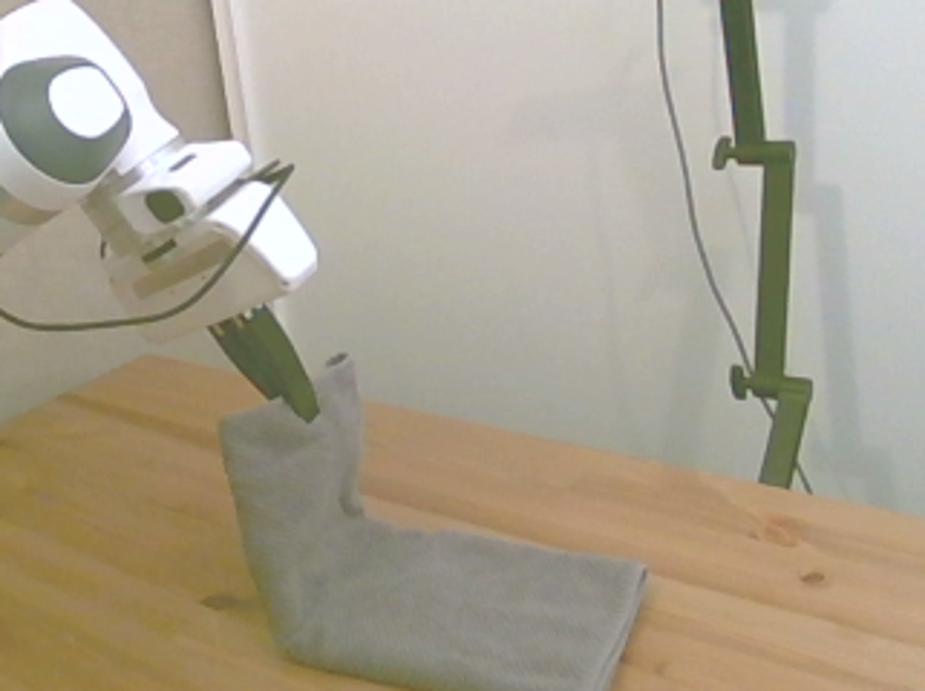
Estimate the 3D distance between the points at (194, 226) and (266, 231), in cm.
5.0
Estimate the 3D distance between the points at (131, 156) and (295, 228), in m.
0.121
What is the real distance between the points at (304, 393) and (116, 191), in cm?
20.2
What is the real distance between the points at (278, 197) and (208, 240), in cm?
5.8
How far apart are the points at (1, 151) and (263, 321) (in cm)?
23.4
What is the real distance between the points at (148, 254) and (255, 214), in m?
0.100
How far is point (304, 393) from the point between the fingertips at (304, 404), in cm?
1.3
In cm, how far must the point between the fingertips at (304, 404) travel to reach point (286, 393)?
2.3
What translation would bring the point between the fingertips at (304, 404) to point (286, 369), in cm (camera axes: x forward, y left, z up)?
-1.8, 1.2, 2.8
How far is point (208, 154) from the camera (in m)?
0.763
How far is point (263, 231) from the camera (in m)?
0.737
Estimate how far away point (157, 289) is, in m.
0.839
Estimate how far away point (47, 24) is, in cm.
74.5
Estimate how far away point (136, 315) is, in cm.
87.6
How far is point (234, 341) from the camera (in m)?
0.828
